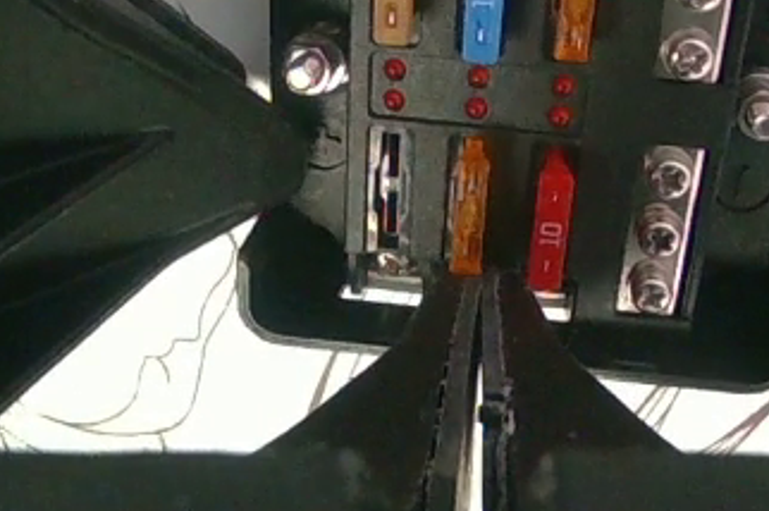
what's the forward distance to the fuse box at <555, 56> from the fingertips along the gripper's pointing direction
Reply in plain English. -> The gripper's remaining advance to be level with the fuse box at <555, 56> is 0.017 m.
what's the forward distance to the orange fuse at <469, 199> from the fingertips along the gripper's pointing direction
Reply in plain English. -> The gripper's remaining advance to be level with the orange fuse at <469, 199> is 0.007 m.
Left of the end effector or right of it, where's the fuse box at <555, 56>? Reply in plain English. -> The side of the gripper that the fuse box at <555, 56> is on is the right.
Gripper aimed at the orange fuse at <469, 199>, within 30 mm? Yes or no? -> Yes
